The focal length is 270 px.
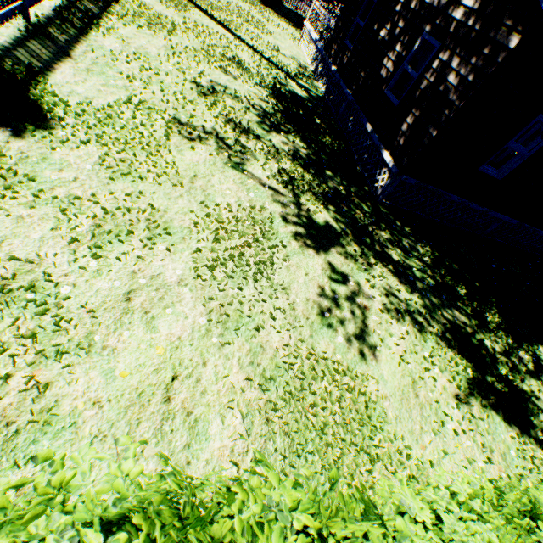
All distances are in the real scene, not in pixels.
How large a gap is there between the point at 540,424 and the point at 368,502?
6704 millimetres

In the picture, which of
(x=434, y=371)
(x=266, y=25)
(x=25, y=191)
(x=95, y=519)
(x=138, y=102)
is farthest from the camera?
(x=266, y=25)

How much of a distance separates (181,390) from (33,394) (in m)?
1.41

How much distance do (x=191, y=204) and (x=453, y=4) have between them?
27.3 feet

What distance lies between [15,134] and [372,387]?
23.1 feet

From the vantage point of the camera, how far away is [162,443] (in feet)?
9.38

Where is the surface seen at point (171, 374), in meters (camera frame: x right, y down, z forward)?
(-1.20, 1.24, 3.27)

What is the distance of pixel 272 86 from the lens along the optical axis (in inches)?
414

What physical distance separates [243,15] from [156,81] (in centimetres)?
1265

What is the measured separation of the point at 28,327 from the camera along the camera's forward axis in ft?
9.70

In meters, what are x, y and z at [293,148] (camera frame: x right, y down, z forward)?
(0.68, -3.68, 8.16)

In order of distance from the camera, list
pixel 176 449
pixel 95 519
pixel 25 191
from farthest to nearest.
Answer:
pixel 25 191, pixel 176 449, pixel 95 519

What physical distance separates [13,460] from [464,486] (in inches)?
147

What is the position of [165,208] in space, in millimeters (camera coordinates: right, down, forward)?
(-1850, -1107, 4754)

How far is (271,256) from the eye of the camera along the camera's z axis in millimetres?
5074

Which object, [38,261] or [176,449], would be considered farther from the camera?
[38,261]

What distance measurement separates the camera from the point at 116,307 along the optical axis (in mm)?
3461

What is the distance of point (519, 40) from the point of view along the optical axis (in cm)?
526

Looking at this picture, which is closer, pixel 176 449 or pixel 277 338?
pixel 176 449

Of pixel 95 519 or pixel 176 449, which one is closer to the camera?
pixel 95 519

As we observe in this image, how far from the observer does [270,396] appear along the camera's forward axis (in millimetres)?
3600

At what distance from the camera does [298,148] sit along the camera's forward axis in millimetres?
8312

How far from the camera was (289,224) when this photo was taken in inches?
233
